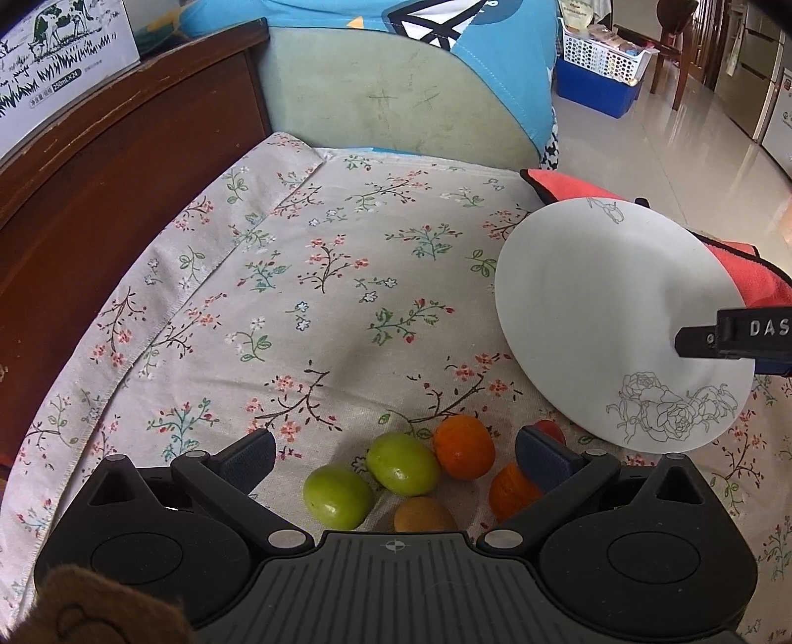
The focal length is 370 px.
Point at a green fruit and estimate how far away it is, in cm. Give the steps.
Location: (400, 461)
Edges: (385, 487), (422, 443)
Span in the image = √((422 − 385)² + (487 − 443)²) = 57 px
Actual span ≈ 2.7 cm
Distance from the camera = focal length × actual span / span in the image = 370 × 2.7 / 57 = 17.5 cm
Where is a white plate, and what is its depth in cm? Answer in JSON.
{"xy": [598, 283], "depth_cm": 23.5}
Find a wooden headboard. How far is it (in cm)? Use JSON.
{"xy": [169, 115], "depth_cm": 23.2}
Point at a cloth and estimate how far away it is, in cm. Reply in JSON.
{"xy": [317, 300], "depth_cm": 24.9}
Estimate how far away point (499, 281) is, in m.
0.232
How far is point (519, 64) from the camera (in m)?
0.255
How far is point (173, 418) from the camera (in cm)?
20.4
